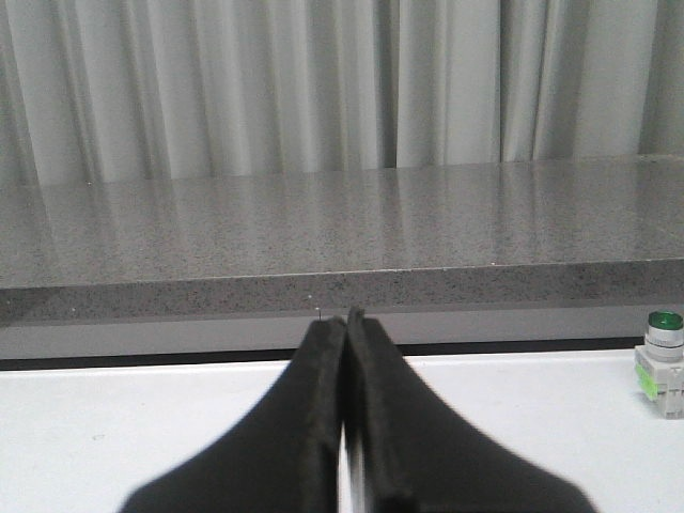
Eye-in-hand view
| the spot at pixel column 179, row 125 or the spot at pixel column 433, row 405 farther away | the spot at pixel column 179, row 125 |
| estimated depth of the spot at pixel column 515, row 24 | 1028 mm |
| the spot at pixel column 433, row 405 / the spot at pixel column 437, row 234 distance | 558 mm |
| the spot at pixel column 437, row 234 z distance from camera | 629 mm |
| depth at the spot at pixel column 587, row 350 | 538 mm |
| the spot at pixel column 320, row 341 range from camera | 110 mm |
